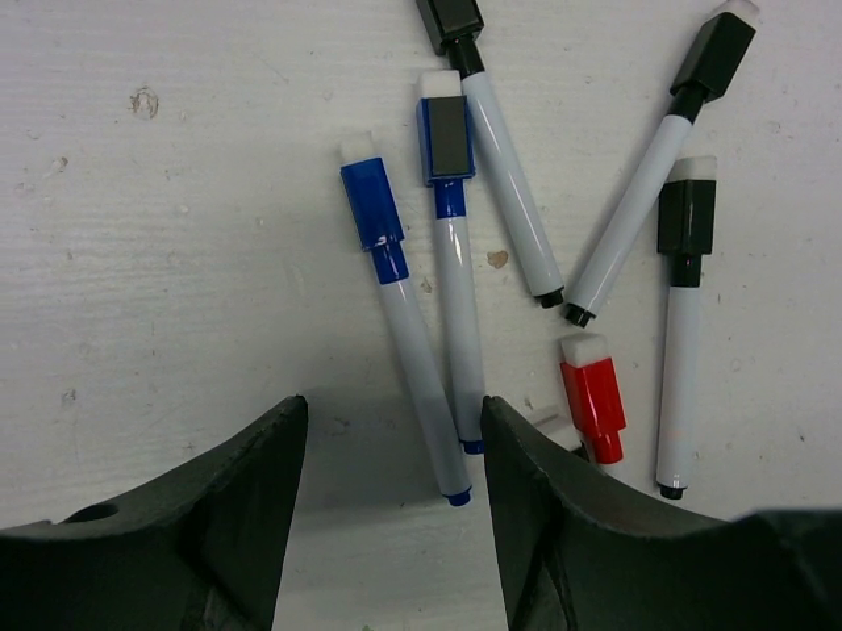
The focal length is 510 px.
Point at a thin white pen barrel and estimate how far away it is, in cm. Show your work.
Pixel: (492, 137)
Edges: (469, 77), (549, 293)
Size in the image = sqrt((549 - 469)**2 + (293 - 77)**2) = 230 px
Actual size ~ 6.6 cm
Distance = focal length * actual size / size in the image = 510 * 6.6 / 230 = 14.6 cm
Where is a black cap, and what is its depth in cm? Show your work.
Pixel: (712, 62)
Edges: (691, 46), (736, 69)
Size in the image = sqrt((736 - 691)**2 + (69 - 46)**2) = 51 px
Actual size ~ 1.5 cm
Distance = focal length * actual size / size in the image = 510 * 1.5 / 51 = 15.0 cm
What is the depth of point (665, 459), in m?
0.17
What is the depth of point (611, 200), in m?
0.16
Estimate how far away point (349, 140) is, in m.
0.14
